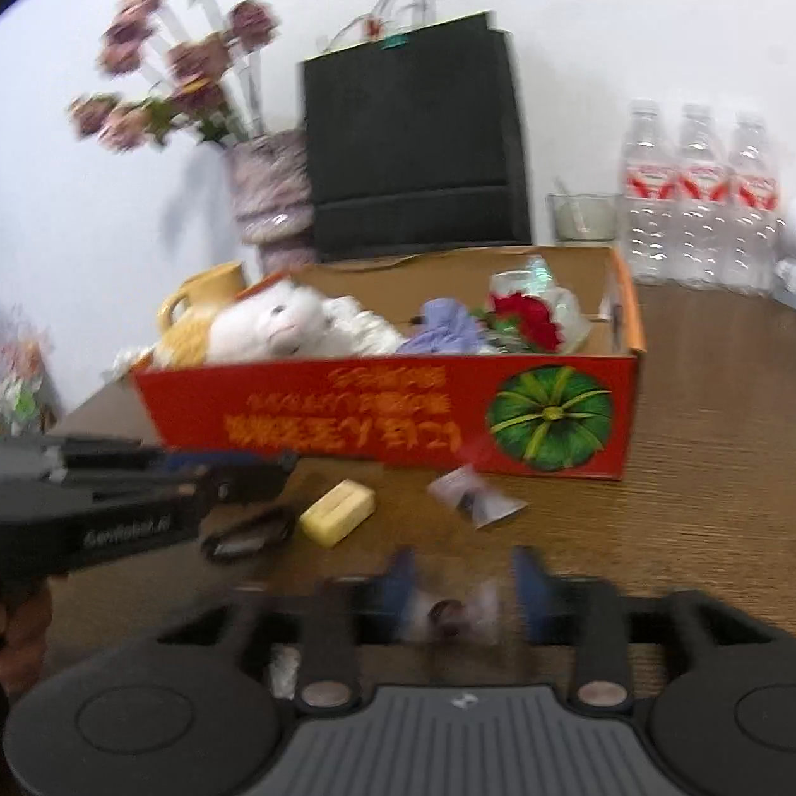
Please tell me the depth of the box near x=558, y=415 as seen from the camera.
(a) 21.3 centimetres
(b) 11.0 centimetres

a

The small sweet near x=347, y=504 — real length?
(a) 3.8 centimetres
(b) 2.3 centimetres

a

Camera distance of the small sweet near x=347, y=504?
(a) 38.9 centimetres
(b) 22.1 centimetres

b

